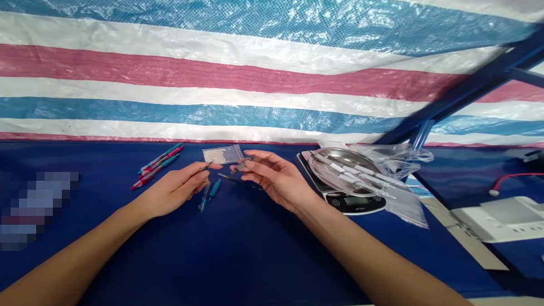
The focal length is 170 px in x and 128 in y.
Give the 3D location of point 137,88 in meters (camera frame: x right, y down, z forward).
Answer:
(-0.274, -0.177, 0.294)

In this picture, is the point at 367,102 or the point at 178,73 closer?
the point at 178,73

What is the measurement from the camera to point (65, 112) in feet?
0.991

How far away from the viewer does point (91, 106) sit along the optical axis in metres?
0.308

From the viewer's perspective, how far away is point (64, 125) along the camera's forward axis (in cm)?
31.8

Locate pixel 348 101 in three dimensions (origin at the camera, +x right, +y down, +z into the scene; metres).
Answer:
(0.166, -0.156, 0.441)

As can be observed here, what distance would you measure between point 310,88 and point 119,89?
1.339 feet

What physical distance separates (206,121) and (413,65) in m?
0.429

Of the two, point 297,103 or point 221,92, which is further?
point 297,103

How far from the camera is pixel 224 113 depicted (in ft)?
1.344

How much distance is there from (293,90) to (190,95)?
0.727ft

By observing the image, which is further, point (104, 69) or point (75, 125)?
point (75, 125)

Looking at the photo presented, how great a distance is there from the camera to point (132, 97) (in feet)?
1.019

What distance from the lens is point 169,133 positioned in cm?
41.6

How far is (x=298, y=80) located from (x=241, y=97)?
126mm

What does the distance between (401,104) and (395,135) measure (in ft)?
0.455

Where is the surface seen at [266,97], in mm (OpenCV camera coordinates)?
(-15, -168, 399)

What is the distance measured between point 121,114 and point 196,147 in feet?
0.708

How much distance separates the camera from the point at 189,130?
0.424 metres

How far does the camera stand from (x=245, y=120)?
44.4 centimetres

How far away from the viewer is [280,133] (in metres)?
0.496
